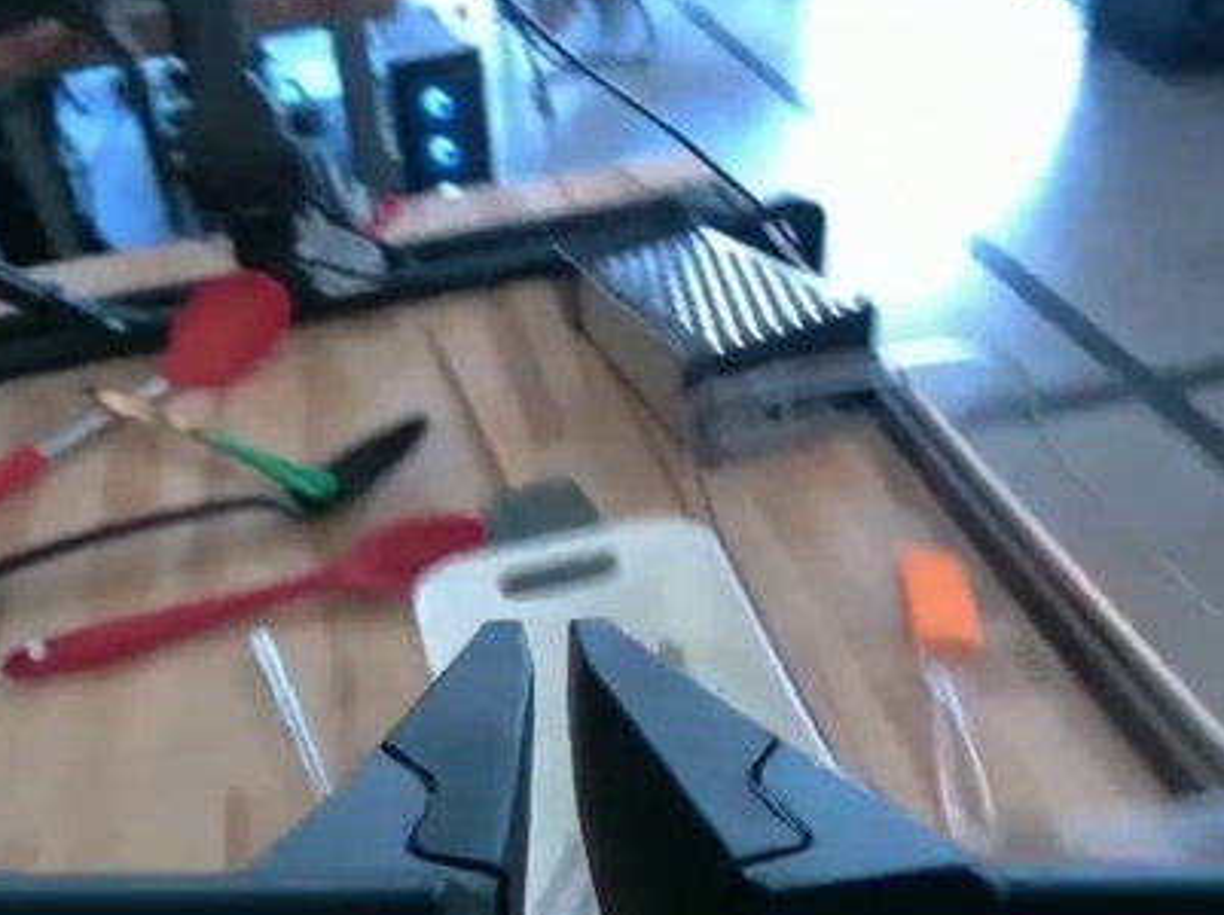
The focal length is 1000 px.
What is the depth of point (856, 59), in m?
3.275
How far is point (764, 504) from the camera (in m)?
0.571
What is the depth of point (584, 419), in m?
0.647
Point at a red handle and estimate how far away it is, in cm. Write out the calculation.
Pixel: (111, 642)
Endpoints: (4, 671), (327, 581)
Apparent size = sqrt((327 - 4)^2 + (671 - 581)^2) = 335 px
Actual size ≈ 17.8 cm
Distance from the camera = focal length * actual size / apparent size = 1000 * 17.8 / 335 = 53.1 cm
